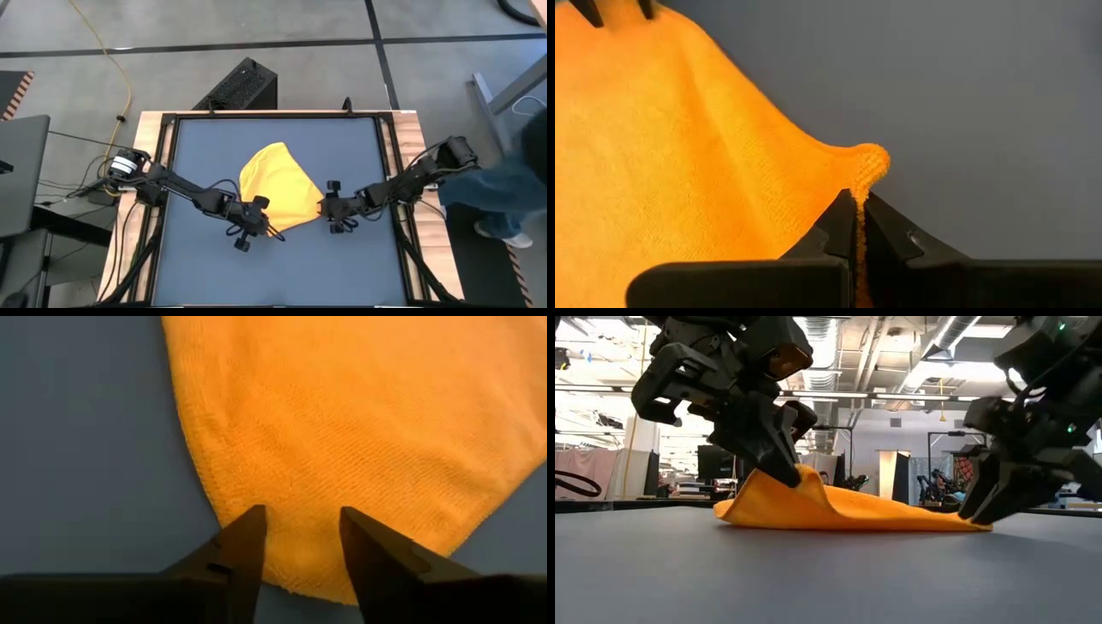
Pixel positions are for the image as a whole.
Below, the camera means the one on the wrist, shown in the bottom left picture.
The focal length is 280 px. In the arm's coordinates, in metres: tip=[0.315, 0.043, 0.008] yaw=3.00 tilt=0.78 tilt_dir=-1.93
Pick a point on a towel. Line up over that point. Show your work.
Towel: pixel (359, 418)
Going straight down, the gripper lands at: (293, 523)
Offset right in the picture: about 0.035 m
Offset up in the picture: about 0.057 m
Picture right, in the arm's axes = (cos(yaw), sin(yaw)) = (cos(3.00), sin(3.00)) = (-0.990, 0.141)
Picture up, in the arm's axes = (-sin(yaw), cos(yaw)) = (-0.141, -0.990)
Move = offset right * picture right + offset up * picture up = 0.035 * (-0.990, 0.141) + 0.057 * (-0.141, -0.990) = (-0.043, -0.051) m
Target = tip + move = (0.315, 0.043) + (-0.043, -0.051) = (0.272, -0.008) m
Length of the move = sqrt((-0.043)^2 + (-0.051)^2) = 0.067 m
Already lined up (within 0.02 m)? 0.067 >= 0.02, so no
